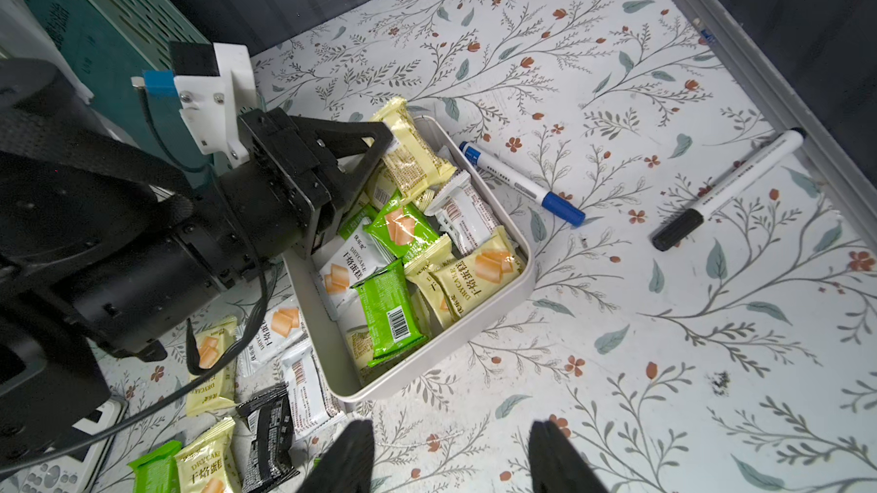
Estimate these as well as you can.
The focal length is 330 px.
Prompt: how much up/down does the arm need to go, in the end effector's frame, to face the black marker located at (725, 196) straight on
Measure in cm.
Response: 0.7 centimeters up

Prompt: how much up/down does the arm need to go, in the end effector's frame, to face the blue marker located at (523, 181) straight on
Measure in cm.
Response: 0.3 centimeters up

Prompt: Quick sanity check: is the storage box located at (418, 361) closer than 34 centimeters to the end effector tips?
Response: yes

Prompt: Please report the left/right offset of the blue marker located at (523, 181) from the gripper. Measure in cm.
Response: 6.3 centimeters right

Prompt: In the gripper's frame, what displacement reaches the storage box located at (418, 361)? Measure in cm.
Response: 2.9 centimeters left, then 9.6 centimeters down, then 12.8 centimeters forward

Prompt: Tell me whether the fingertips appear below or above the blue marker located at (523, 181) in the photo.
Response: below

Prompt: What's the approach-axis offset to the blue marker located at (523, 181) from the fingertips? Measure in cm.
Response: 24.4 centimeters

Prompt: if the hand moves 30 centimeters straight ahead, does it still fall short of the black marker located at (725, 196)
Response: no

